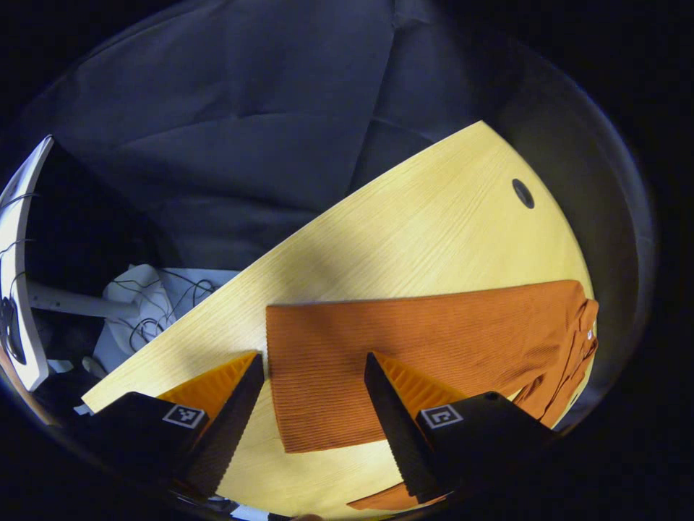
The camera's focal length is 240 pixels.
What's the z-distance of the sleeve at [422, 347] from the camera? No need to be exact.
approx. 15 centimeters
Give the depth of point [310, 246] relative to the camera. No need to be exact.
approx. 15 centimeters
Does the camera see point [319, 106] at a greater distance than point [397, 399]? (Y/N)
Y
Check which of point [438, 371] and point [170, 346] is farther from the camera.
point [438, 371]
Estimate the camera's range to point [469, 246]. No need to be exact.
approx. 20 centimeters
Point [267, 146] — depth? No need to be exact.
approx. 44 centimeters
